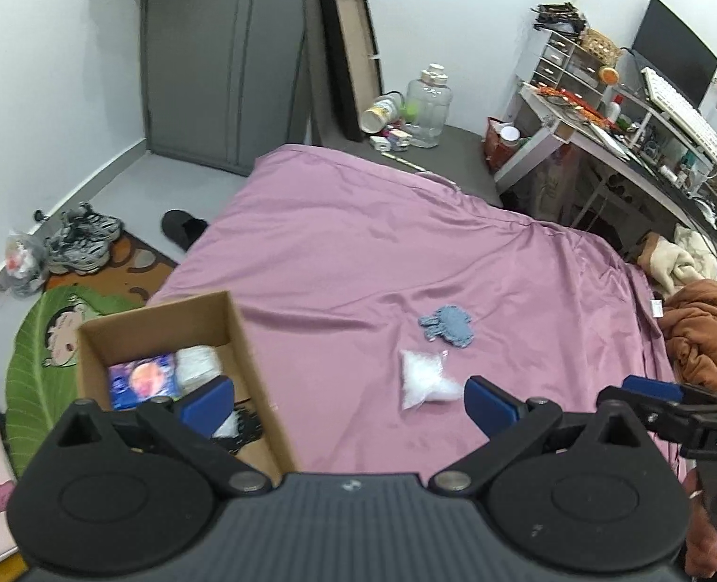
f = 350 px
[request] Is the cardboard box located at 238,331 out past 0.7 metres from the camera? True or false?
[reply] false
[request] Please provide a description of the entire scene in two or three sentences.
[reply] The photograph shows a room in which a large surface is covered with a pink-purple cloth, on which lie a small white packet and a crumpled blue-grey item. An open cardboard box holding several items stands at the left, near a pair of shoes and a green mat with a cartoon face. A cluttered desk with a monitor and a keyboard occupies the upper right, and black gripper parts with blue pads appear along the bottom.
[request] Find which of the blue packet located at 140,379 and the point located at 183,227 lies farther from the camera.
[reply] the point located at 183,227
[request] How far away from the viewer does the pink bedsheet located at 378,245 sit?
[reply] 0.513 metres
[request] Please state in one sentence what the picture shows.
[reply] The picture shows a robotic or hand-held gripper in a lived-in room, facing a surface covered in pink-purple fabric, with an open cardboard box to the left and a cluttered desk in the background.
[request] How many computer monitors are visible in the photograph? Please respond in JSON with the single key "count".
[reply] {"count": 1}
